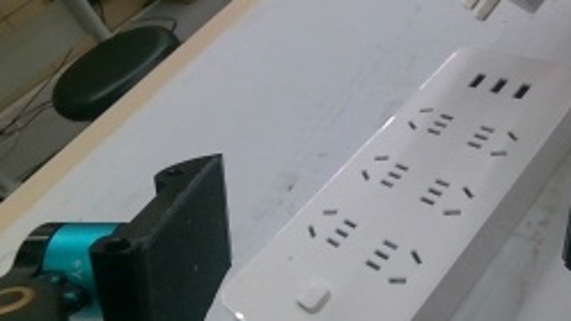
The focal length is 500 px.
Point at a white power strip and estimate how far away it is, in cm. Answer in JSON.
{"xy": [347, 292], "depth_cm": 21.5}
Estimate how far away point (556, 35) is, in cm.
34.8
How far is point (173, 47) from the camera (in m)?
1.14
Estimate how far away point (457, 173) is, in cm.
24.5
